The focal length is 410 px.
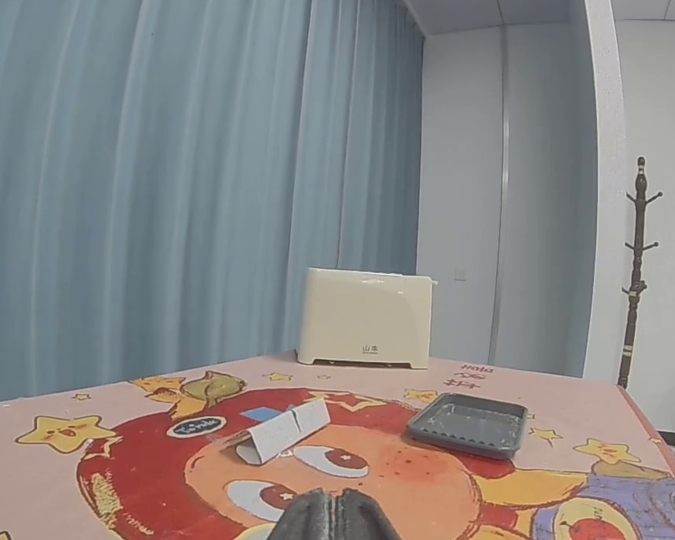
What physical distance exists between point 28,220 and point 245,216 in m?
0.721

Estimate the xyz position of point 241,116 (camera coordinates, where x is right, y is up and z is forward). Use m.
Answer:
(-0.314, 0.511, 1.302)

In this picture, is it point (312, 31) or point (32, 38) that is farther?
point (312, 31)

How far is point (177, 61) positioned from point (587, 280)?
1.738m

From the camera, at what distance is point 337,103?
1873 millimetres

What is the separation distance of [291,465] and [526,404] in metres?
0.357

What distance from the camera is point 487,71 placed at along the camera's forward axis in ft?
9.250

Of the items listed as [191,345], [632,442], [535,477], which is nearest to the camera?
[535,477]

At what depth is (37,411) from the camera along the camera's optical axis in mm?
315

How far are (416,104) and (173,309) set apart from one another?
7.993ft

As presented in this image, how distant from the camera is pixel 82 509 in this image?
191mm

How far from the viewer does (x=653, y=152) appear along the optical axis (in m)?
2.197

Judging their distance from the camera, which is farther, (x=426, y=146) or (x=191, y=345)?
(x=426, y=146)

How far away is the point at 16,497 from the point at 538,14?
3492 mm

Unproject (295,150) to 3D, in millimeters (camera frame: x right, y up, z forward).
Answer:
(-162, 474, 1596)

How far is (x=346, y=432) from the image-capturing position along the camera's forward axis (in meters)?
0.375

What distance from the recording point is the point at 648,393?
7.019ft

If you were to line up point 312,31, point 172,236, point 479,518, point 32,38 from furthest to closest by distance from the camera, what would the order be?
point 312,31, point 172,236, point 32,38, point 479,518

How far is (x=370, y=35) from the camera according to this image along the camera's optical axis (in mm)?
2166

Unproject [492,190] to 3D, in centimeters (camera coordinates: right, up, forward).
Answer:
(108.9, 55.9, 278.3)

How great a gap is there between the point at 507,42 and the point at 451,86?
55.2 centimetres

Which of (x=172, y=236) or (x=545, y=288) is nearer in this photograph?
(x=172, y=236)

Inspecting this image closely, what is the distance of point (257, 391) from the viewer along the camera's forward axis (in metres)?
0.483
